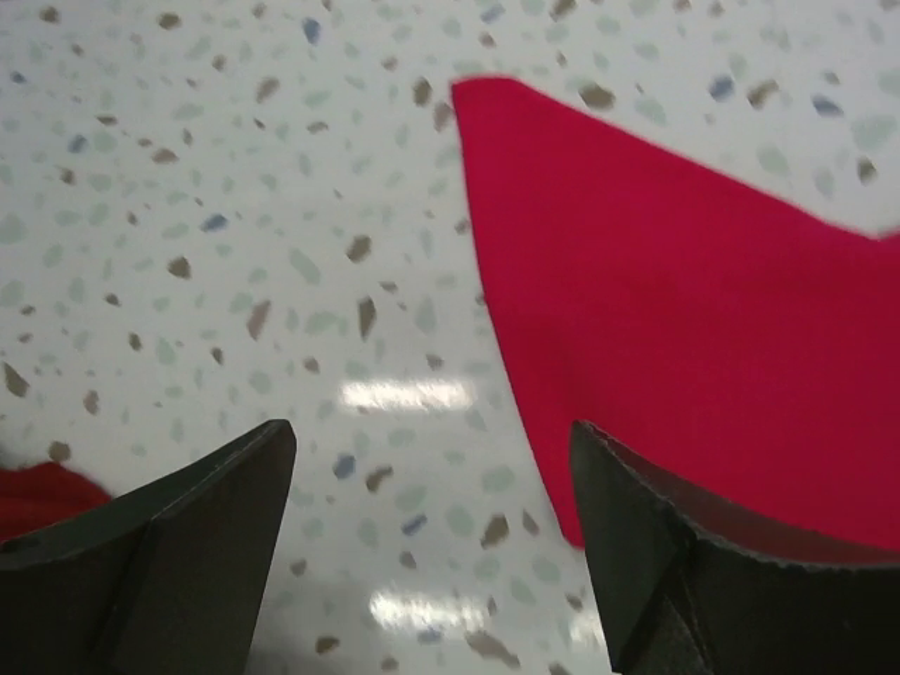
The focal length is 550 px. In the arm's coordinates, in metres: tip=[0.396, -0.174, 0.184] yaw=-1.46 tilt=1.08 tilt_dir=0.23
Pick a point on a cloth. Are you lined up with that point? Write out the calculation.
Cloth: at (672, 308)
Spot straight below the gripper: (507, 450)
Gap right in the image ~ 0.094 m
Gap up in the image ~ 0.075 m
Image right, in the arm's axes = (cos(yaw), sin(yaw)) = (cos(-1.46), sin(-1.46)) = (0.111, -0.994)
Image up, in the arm's axes = (-sin(yaw), cos(yaw)) = (0.994, 0.111)
Move = gap right * image right + gap up * image up = 0.094 * (0.111, -0.994) + 0.075 * (0.994, 0.111) = (0.085, -0.085) m
Goal = tip + move = (0.396, -0.174) + (0.085, -0.085) = (0.481, -0.259) m
Length of the move = sqrt(0.085**2 + (-0.085)**2) = 0.120 m
Lined up (within 0.02 m)? 0.120 >= 0.02, so no
